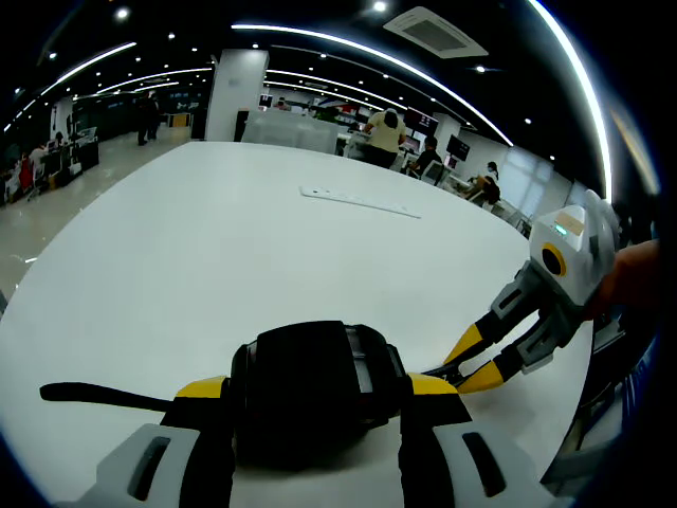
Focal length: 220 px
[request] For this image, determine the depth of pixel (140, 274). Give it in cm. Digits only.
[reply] 17.3
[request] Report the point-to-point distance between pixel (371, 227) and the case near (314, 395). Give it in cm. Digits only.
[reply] 34.4
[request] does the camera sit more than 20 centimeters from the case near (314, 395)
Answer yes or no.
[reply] No
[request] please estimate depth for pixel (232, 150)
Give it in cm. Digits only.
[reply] 63.2
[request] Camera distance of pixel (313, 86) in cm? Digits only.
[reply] 504.7
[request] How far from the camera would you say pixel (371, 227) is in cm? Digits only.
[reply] 38.3
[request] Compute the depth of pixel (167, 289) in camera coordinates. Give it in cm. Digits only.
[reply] 17.2
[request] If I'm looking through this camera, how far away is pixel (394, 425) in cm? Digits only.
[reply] 13.1
